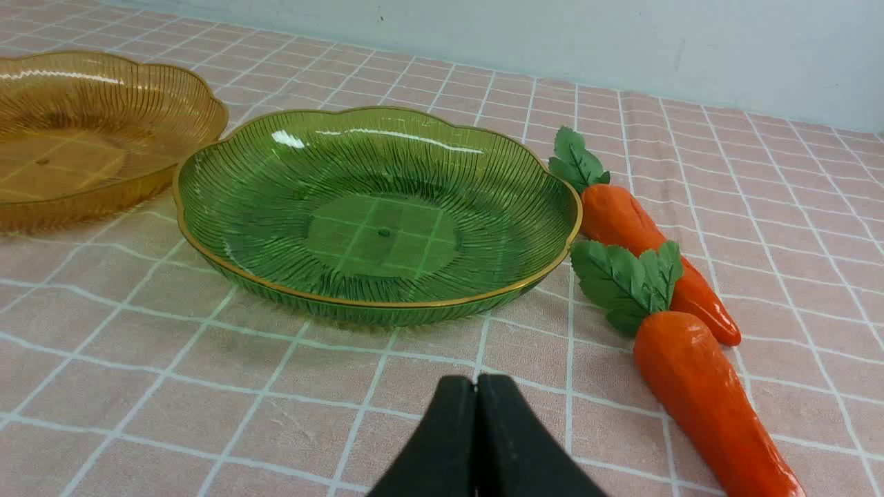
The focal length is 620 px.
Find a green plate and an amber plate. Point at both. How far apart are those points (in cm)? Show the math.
Green plate: at (376, 212), depth ≈ 43.8 cm
Amber plate: at (108, 118), depth ≈ 50.0 cm
Difference across the image ≈ 23.3 cm
Depth difference = 50.0 - 43.8 = 6.2 cm
Straight-line distance = √(difference across the image² + depth difference²) = √(23.3² + 6.2²) = 24.1 cm
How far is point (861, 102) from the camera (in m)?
0.686
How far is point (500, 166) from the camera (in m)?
0.464
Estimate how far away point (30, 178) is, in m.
0.423
